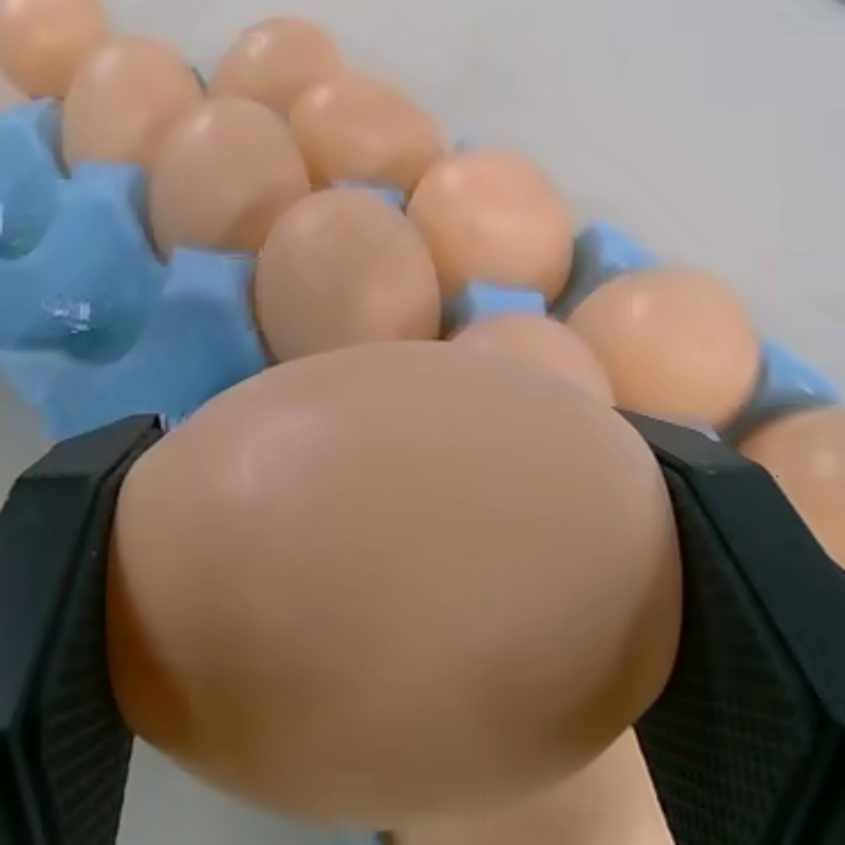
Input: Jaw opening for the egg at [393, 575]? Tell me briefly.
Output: The egg at [393, 575] is approximately 1.9 inches in width.
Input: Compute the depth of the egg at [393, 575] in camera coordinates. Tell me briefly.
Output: The egg at [393, 575] has a depth from the camera of 2.7 inches.
